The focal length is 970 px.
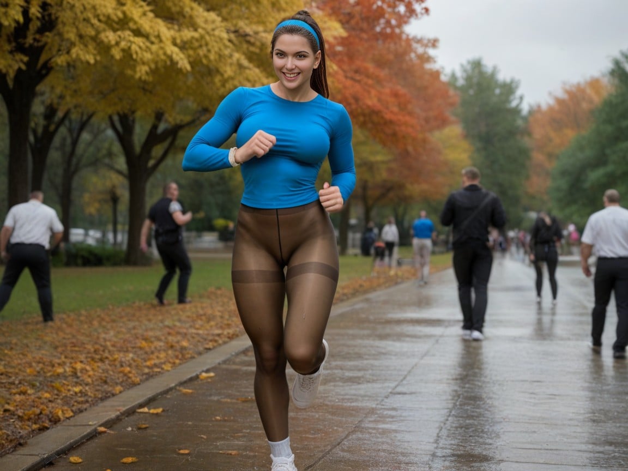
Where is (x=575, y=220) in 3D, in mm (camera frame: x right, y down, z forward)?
(16089, -923, 59438)

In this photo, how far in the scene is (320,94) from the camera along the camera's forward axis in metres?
4.51

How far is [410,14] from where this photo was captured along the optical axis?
2877 centimetres

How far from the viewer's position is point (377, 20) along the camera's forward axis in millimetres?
28844

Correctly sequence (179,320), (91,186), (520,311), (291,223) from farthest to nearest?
(91,186)
(520,311)
(179,320)
(291,223)

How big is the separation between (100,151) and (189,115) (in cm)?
1133

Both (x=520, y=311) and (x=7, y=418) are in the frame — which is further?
(x=520, y=311)

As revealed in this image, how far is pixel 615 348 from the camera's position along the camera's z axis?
9727 mm

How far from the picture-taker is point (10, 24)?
50.1ft

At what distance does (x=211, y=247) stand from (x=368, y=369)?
2066 inches

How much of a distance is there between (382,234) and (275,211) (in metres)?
27.2

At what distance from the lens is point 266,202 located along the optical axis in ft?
14.1

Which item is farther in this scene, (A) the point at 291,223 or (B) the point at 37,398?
(B) the point at 37,398

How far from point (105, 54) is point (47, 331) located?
7804mm

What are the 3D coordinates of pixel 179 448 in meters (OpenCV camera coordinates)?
(-0.77, 1.21, 5.50)

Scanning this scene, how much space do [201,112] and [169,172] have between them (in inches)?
617

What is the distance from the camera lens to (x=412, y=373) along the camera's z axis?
333 inches

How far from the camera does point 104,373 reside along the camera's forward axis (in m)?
8.14

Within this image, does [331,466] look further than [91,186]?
No

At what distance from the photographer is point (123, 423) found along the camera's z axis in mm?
6258

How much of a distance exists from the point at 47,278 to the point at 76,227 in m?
63.3

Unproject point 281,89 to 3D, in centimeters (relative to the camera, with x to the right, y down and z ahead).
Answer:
(-15, -66, 434)

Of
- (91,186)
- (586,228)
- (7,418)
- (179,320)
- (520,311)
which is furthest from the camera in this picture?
(91,186)
